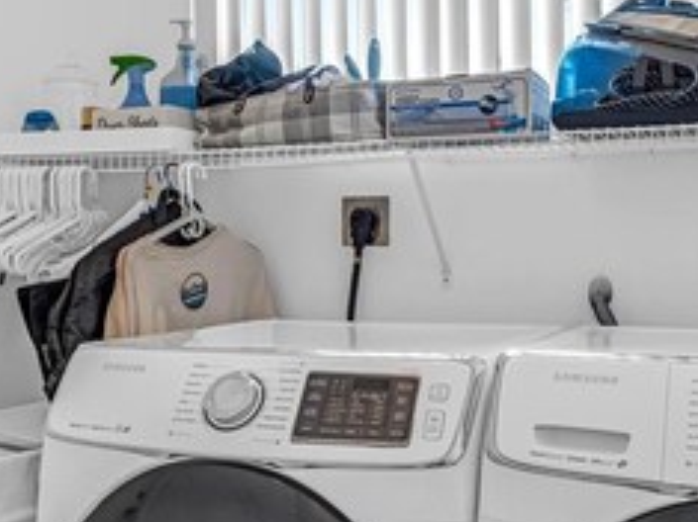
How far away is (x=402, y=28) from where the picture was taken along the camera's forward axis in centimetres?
216

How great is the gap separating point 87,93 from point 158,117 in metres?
0.35

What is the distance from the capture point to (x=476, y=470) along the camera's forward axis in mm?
1216

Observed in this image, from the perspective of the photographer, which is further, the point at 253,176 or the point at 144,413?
the point at 253,176

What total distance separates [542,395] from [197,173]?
1.05 meters

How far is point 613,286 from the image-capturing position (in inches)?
74.5

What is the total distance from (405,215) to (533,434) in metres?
0.97

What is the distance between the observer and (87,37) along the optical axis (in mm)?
2471

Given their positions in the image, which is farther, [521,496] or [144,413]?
[144,413]

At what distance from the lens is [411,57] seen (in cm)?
215

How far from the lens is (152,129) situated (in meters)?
2.00

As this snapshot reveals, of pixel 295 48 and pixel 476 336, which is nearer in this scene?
pixel 476 336

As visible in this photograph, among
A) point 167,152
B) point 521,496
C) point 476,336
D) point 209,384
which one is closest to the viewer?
point 521,496

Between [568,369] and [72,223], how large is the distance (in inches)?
49.7

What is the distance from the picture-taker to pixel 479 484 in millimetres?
1203

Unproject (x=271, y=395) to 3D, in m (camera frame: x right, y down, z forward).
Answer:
(-0.11, 0.19, 1.33)

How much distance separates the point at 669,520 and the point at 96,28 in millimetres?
1961

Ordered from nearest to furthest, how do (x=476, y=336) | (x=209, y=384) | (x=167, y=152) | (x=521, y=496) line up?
(x=521, y=496) → (x=209, y=384) → (x=476, y=336) → (x=167, y=152)

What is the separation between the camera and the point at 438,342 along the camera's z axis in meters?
1.57

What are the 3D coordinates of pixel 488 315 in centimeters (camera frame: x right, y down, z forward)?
(30, 12, 201)

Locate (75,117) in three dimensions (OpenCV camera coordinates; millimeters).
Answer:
(-649, -343, 2253)

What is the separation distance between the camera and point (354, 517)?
1232 millimetres

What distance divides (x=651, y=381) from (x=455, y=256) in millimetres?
908
